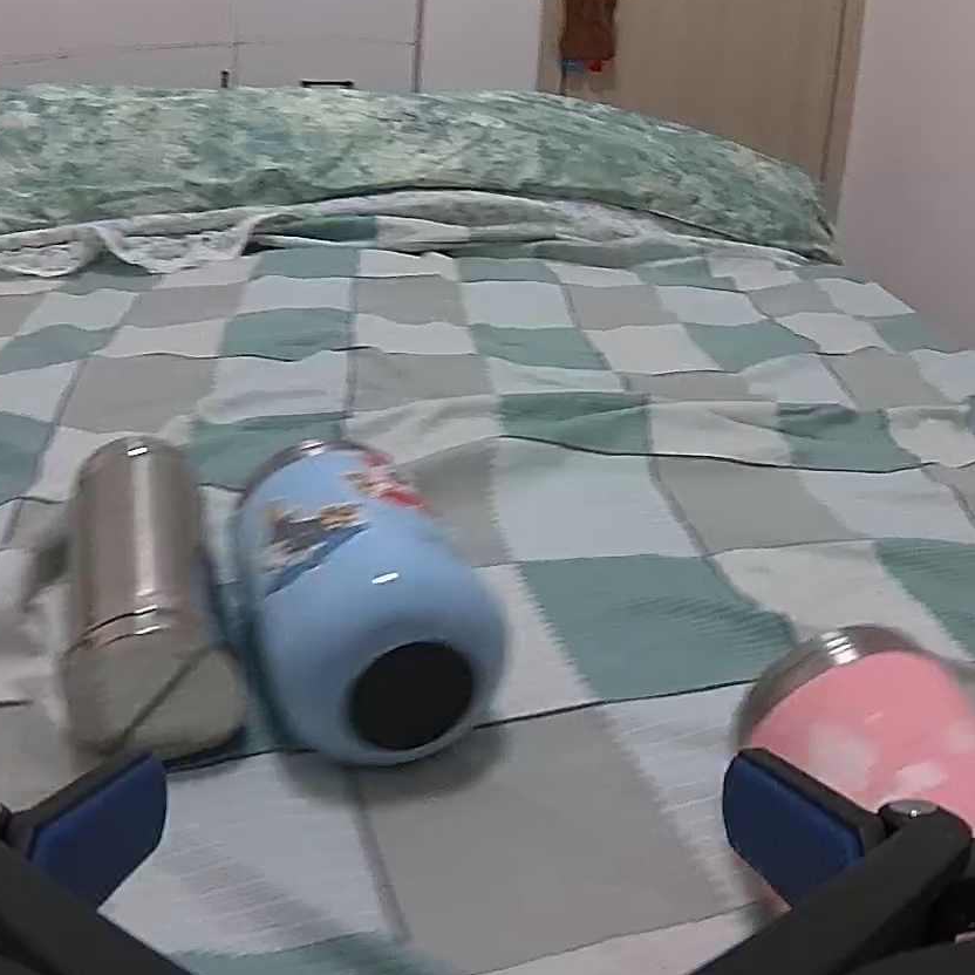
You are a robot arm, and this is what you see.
Dragging a cursor across the photo from the left edge to the right edge, which would it pass first, the blue bottle seen at column 377, row 635 or the pink cup?
the blue bottle
Would you need to add to the pink cup's x-coordinate to reach the centre's x?
no
